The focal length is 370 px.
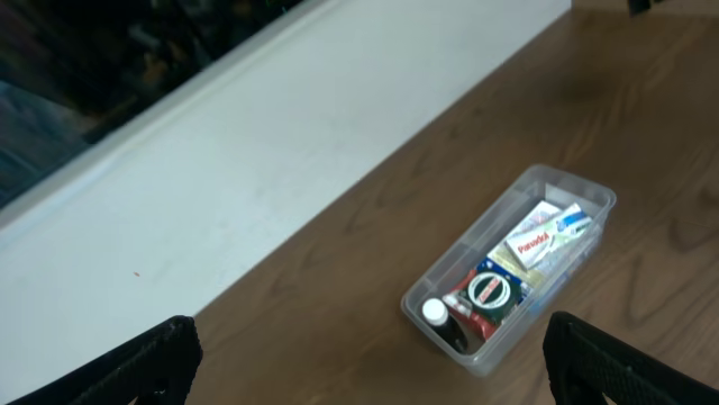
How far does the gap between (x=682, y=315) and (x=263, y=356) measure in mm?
642

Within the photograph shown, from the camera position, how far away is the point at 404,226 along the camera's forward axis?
74.0 cm

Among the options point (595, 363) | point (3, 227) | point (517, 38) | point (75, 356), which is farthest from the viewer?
point (517, 38)

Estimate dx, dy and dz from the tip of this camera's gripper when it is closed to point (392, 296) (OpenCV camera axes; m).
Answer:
(0.055, 0.130, 0.549)

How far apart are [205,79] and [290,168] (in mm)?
235

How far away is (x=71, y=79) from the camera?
0.578m

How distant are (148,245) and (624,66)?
41.53 inches

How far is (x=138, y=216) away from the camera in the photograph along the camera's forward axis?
662 millimetres

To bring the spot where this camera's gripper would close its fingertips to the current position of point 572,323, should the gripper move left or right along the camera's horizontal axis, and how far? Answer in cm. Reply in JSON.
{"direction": "right", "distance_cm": 5.0}

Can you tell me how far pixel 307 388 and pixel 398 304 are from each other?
0.666 feet

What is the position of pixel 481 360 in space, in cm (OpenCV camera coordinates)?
(14.9, 19.6, 45.4)

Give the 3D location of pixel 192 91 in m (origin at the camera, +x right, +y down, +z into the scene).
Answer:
(-0.294, -0.194, 0.630)

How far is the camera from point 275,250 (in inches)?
33.37

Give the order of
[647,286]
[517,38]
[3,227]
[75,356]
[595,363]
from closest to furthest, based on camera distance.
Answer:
1. [595,363]
2. [647,286]
3. [3,227]
4. [75,356]
5. [517,38]

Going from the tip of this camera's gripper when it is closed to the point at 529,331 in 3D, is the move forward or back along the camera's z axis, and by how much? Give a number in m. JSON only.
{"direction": "forward", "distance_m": 0.424}

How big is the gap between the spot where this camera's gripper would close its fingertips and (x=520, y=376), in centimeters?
48.9

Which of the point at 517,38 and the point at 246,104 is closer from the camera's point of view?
the point at 246,104

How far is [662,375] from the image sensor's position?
0.062 m

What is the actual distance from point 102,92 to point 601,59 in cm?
102.2

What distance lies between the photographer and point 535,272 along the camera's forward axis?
0.537 meters

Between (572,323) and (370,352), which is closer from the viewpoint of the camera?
(572,323)

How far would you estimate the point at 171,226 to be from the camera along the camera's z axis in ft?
2.295

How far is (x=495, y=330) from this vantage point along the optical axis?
51.0 centimetres

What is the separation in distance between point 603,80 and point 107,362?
96.7 cm

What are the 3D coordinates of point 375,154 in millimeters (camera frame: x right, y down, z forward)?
(33, -117, 880)

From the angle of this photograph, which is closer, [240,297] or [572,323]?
[572,323]

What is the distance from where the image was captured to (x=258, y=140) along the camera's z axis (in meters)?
0.712
